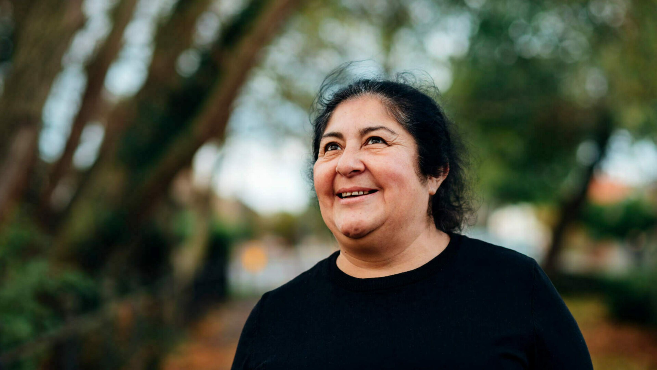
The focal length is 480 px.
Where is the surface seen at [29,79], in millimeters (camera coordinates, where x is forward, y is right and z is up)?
(3512, -2197, 775)

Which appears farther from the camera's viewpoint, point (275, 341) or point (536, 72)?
point (536, 72)

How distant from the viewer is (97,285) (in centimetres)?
464

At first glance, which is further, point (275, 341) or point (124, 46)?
point (124, 46)

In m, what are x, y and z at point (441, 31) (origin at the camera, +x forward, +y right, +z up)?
(8.92, 2.11, 2.87)

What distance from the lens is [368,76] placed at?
195 cm

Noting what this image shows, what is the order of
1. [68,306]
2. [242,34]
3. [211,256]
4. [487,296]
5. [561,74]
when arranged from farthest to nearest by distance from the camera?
[211,256] → [561,74] → [242,34] → [68,306] → [487,296]

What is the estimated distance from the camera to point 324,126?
6.43 feet

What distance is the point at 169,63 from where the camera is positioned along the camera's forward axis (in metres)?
5.34

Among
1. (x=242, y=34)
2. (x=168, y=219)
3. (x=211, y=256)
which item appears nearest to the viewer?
(x=242, y=34)

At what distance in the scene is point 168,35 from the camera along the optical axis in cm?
541

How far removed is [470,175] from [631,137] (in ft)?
34.3

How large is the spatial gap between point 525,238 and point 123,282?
47.8 m

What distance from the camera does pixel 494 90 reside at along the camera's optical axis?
1052 cm

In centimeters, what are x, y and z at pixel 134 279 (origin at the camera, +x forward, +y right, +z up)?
(545, -221, -107)

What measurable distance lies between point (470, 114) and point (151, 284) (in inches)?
298

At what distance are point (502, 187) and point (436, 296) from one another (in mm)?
17083

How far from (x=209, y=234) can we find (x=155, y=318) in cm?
477

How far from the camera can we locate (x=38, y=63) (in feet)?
11.6

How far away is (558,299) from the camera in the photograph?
1575 mm

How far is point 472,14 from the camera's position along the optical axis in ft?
27.7

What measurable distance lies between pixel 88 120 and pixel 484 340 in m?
5.62

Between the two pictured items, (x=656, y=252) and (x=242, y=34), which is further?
(x=656, y=252)
